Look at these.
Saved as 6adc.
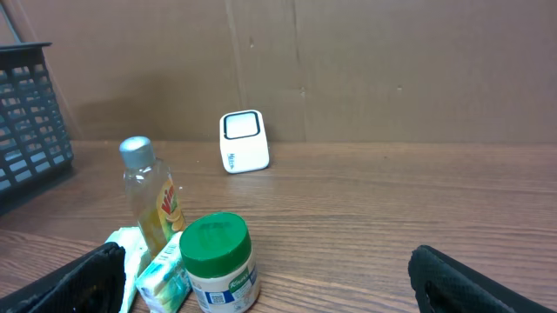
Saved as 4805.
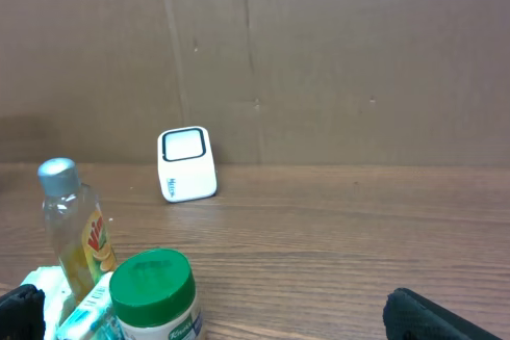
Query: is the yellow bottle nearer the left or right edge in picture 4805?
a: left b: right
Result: a: left
